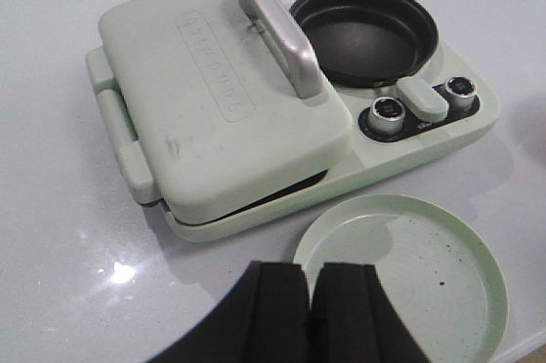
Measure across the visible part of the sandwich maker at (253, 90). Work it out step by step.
True span: about 35.8 cm
Opposite edges: (111, 142), (435, 26)
Apparent span = sqrt((435 - 111)^2 + (142 - 26)^2) = 344 px
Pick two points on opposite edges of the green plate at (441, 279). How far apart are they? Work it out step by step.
True span: about 18.2 cm
Opposite edges: (327, 212), (502, 336)
Apparent span = sqrt((502 - 327)^2 + (336 - 212)^2) = 214 px
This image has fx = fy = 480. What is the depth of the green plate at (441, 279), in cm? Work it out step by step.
Depth = focal length * true span / apparent span = 480 * 18.2 / 214 = 40.8 cm
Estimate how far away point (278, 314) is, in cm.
9.5
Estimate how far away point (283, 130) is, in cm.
38.6
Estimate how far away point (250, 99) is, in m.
0.402
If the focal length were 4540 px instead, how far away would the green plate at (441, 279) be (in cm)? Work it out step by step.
Depth = focal length * true span / apparent span = 4540 * 18.2 / 214 = 386.1 cm
